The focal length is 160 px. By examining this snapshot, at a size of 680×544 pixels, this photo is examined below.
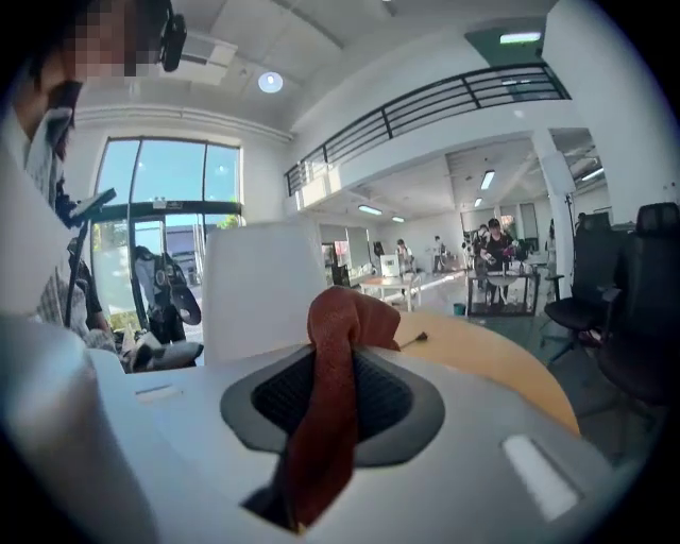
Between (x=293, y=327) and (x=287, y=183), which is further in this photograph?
(x=287, y=183)

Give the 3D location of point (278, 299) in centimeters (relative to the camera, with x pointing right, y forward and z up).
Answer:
(-6.0, 15.8, -3.2)

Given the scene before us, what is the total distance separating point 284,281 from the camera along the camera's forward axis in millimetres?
161

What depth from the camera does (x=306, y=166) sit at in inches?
139.01

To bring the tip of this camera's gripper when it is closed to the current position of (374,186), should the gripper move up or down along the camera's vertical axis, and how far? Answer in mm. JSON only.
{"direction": "up", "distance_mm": 1816}

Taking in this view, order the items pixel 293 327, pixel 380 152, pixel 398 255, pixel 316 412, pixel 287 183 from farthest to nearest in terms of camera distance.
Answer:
pixel 287 183 → pixel 398 255 → pixel 380 152 → pixel 293 327 → pixel 316 412

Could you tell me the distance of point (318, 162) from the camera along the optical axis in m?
3.31

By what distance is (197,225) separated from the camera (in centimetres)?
281.9

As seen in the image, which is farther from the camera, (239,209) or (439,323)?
(239,209)

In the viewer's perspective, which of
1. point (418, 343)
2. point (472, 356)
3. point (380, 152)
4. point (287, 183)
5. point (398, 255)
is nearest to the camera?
point (472, 356)

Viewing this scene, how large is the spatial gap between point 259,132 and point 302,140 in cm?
114.9

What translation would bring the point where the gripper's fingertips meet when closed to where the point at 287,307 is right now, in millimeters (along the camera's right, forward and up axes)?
(-44, 51, 13)

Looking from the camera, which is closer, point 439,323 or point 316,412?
point 316,412

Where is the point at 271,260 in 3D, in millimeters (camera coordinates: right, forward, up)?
(-70, 163, 8)

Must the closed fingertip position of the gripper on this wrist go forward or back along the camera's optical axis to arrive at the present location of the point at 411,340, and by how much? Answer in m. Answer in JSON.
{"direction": "forward", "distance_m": 0.386}

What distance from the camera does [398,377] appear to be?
62mm

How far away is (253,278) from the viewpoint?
6.24 inches

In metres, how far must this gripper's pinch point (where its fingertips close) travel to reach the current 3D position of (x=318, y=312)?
0.02

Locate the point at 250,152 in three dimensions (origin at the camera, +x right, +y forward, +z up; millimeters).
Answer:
(-2201, 3233, 2918)

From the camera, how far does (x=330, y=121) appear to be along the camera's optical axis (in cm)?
282.6

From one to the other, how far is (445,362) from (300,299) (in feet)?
1.42

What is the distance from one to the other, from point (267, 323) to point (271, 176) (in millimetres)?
4589

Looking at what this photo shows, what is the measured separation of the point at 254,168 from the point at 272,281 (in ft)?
14.87

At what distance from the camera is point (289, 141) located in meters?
3.77

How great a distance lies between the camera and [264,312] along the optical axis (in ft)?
0.51

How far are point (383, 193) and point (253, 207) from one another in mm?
3136

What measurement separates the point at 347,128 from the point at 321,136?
783mm
